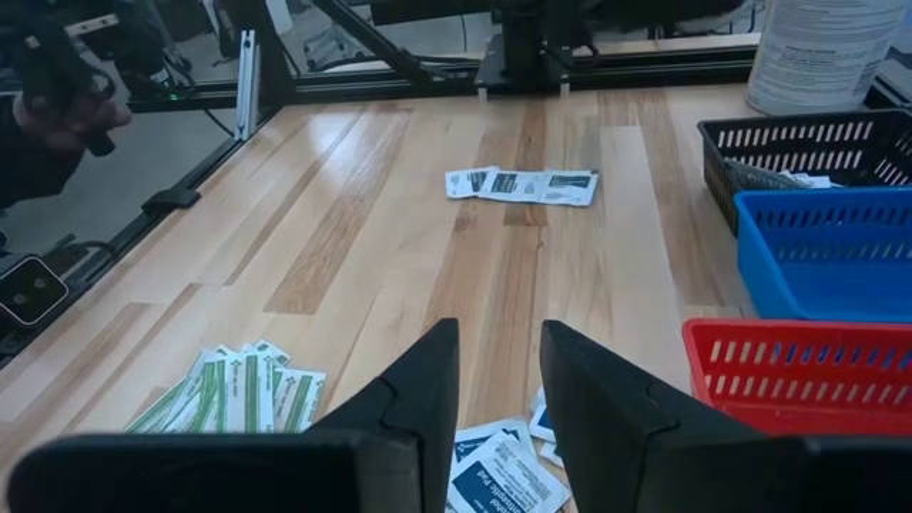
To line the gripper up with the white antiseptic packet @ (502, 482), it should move 1.3 cm to the right and 13.6 cm down.
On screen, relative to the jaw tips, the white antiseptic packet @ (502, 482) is lower.
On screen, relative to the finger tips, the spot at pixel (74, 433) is lower.
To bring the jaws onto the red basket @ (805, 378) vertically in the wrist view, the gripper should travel 8.5 cm down.
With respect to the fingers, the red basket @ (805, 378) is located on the right.
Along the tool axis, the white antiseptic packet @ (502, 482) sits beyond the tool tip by 8.5 cm.
